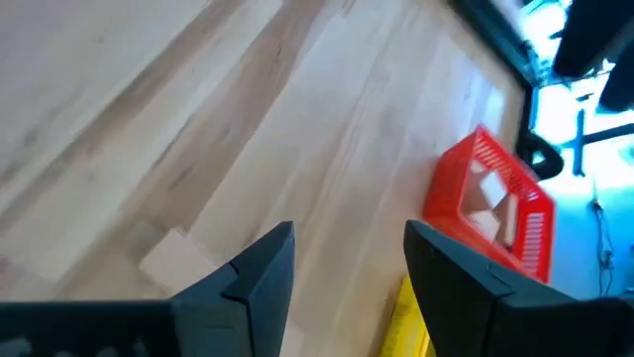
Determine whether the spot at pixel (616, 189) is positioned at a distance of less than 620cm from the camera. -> Yes.
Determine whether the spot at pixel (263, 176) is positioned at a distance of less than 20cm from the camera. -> No.
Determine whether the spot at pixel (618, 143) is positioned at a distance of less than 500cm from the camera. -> Yes.
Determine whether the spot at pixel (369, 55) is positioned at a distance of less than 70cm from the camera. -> Yes.
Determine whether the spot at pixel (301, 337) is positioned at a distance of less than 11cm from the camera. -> No.
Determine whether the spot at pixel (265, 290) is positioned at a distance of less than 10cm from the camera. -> Yes.
